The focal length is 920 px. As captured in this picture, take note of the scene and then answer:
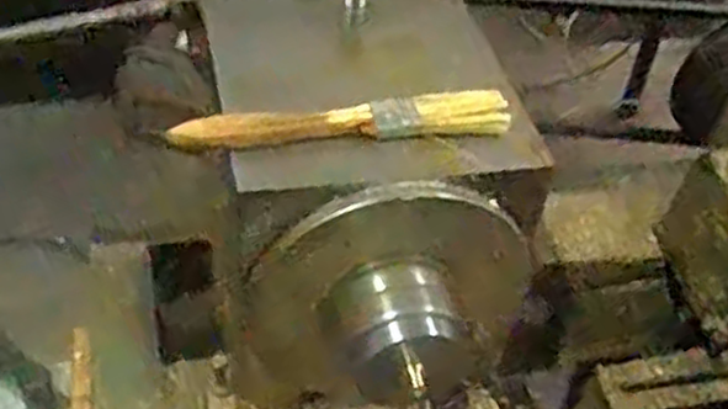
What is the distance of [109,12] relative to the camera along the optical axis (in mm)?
667

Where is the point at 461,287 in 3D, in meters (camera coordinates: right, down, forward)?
(0.071, 0.060, 0.667)

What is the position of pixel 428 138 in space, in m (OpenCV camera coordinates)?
(0.031, -0.032, 0.445)

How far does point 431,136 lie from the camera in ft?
1.46

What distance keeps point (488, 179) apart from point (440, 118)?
3.9 cm

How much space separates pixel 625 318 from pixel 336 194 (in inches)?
14.72

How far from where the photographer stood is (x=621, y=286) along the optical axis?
0.71 metres

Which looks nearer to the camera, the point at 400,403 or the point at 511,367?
the point at 400,403

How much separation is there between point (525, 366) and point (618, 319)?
83 millimetres

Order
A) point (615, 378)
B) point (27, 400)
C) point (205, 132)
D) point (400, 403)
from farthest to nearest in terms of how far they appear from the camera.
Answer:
point (27, 400) → point (615, 378) → point (400, 403) → point (205, 132)

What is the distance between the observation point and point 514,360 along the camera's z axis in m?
0.73

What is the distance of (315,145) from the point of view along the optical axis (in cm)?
43.8

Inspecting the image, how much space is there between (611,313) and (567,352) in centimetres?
4.7

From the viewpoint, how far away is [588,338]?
72.3cm

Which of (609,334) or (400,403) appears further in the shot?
(609,334)

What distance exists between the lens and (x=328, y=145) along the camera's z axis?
43.8 centimetres

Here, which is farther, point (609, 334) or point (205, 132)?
point (609, 334)

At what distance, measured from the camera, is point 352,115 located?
0.44 meters

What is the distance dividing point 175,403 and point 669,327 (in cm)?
38.3

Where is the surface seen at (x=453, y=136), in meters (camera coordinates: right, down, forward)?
(0.044, -0.033, 0.448)

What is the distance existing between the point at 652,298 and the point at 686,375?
0.08m

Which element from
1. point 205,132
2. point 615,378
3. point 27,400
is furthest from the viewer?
point 27,400

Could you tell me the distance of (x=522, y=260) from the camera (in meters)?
0.66
